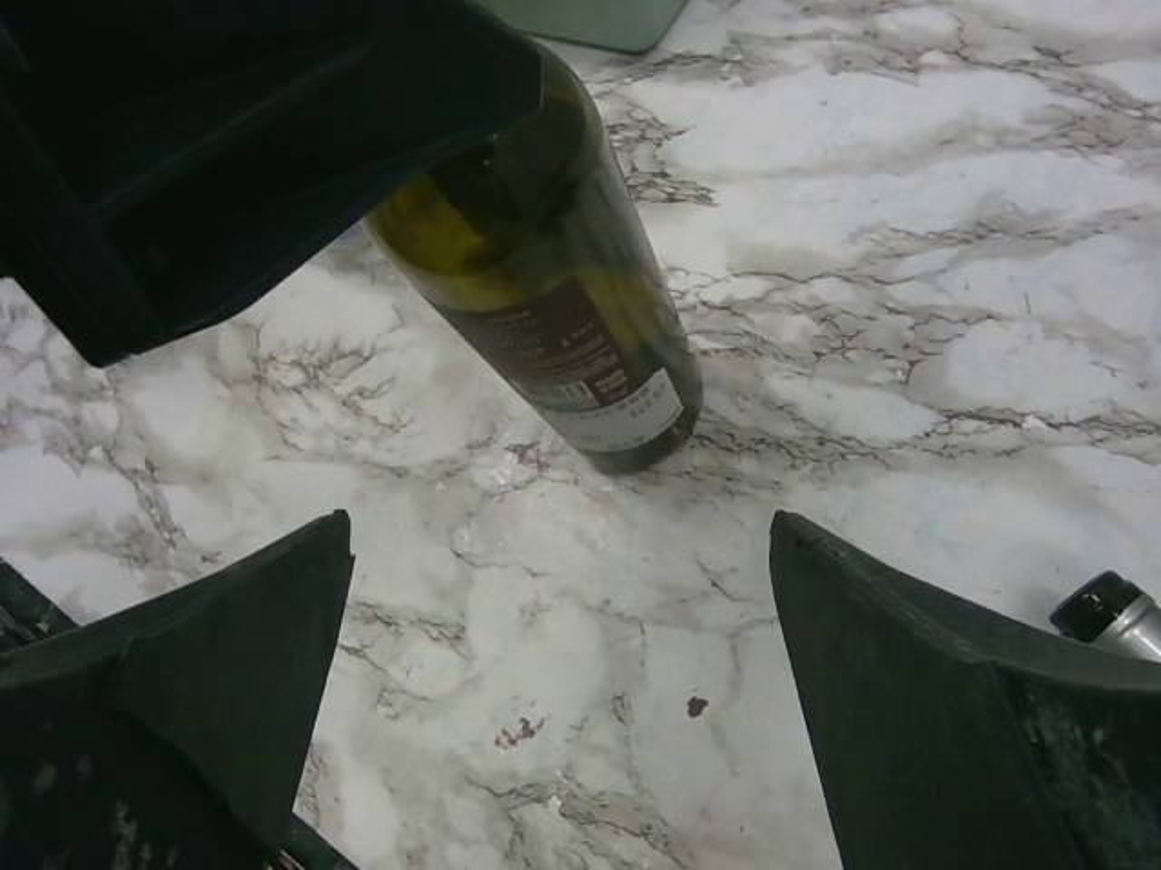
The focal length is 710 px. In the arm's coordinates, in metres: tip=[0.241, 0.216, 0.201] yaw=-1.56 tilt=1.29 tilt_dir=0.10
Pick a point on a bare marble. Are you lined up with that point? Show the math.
Bare marble: at (897, 194)
Where the gripper would land, going straight down: (706, 641)
Error right in the picture ≈ 0.114 m
Error up in the picture ≈ 0.210 m
Picture right, in the arm's axes = (cos(yaw), sin(yaw)) = (cos(-1.56), sin(-1.56)) = (0.011, -1.000)
Picture up, in the arm's axes = (-sin(yaw), cos(yaw)) = (1.000, 0.011)
Move = error right * picture right + error up * picture up = 0.114 * (0.011, -1.000) + 0.210 * (1.000, 0.011) = (0.211, -0.112) m
Target = tip + move = (0.241, 0.216) + (0.211, -0.112) = (0.452, 0.104) m
Length of the move = sqrt(0.211^2 + (-0.112)^2) = 0.239 m
Lined up (within 0.02 m)? 0.239 >= 0.02, so no
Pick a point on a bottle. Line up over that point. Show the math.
Bottle: at (517, 234)
Where the gripper would land, going straight down: (706, 641)
Error right in the picture ≈ -0.012 m
Error up in the picture ≈ 0.082 m
Picture right, in the arm's axes = (cos(yaw), sin(yaw)) = (cos(-1.56), sin(-1.56)) = (0.011, -1.000)
Picture up, in the arm's axes = (-sin(yaw), cos(yaw)) = (1.000, 0.011)
Move = error right * picture right + error up * picture up = -0.012 * (0.011, -1.000) + 0.082 * (1.000, 0.011) = (0.082, 0.013) m
Target = tip + move = (0.241, 0.216) + (0.082, 0.013) = (0.323, 0.229) m
Length of the move = sqrt(0.082^2 + 0.013^2) = 0.083 m
Lined up already (within 0.02 m)? 0.083 >= 0.02, so no
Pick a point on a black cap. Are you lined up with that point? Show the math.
Black cap: at (1102, 599)
Where the gripper would land, going straight down: (706, 641)
Error right in the picture ≈ 0.139 m
Error up in the picture ≈ -0.001 m
Picture right, in the arm's axes = (cos(yaw), sin(yaw)) = (cos(-1.56), sin(-1.56)) = (0.011, -1.000)
Picture up, in the arm's axes = (-sin(yaw), cos(yaw)) = (1.000, 0.011)
Move = error right * picture right + error up * picture up = 0.139 * (0.011, -1.000) + (-0.001) * (1.000, 0.011) = (0.001, -0.139) m
Target = tip + move = (0.241, 0.216) + (0.001, -0.139) = (0.242, 0.077) m
Length of the move = sqrt(0.001^2 + (-0.139)^2) = 0.139 m
Lined up (within 0.02 m)? 0.139 >= 0.02, so no
